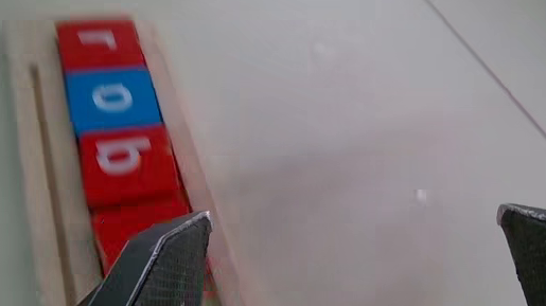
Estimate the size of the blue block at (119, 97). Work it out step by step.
Real span ≈ 3.2 cm
Opposite edges: (69, 105), (154, 92)
Apparent span = sqrt((154 - 69)^2 + (105 - 92)^2) = 86 px
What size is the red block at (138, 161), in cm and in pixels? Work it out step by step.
Real span ≈ 3.2 cm
Opposite edges: (82, 172), (173, 156)
Apparent span = sqrt((173 - 82)^2 + (172 - 156)^2) = 92 px
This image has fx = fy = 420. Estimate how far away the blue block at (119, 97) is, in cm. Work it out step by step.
Distance = focal length * real span / apparent span = 420 * 3.2 / 86 = 15.6 cm
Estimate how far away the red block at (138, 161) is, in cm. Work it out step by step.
Distance = focal length * real span / apparent span = 420 * 3.2 / 92 = 14.6 cm
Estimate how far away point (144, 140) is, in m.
0.158
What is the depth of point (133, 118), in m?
0.162
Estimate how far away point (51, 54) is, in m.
0.175
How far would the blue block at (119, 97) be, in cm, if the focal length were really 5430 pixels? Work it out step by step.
Distance = focal length * real span / apparent span = 5430 * 3.2 / 86 = 202.0 cm
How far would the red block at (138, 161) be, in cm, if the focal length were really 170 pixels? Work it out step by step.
Distance = focal length * real span / apparent span = 170 * 3.2 / 92 = 5.9 cm
